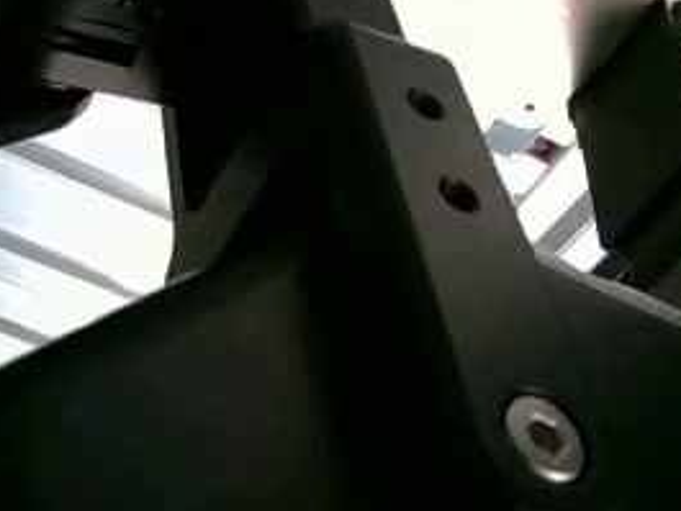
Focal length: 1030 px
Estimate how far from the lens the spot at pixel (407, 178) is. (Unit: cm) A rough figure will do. approx. 8 centimeters
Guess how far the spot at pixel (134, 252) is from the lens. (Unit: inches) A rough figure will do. approx. 13 inches
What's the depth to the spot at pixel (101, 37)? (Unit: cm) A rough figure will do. approx. 11 centimeters
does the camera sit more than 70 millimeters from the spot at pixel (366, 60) yes
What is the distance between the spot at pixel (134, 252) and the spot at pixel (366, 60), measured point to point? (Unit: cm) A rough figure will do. approx. 24 centimeters
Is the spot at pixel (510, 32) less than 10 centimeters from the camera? no
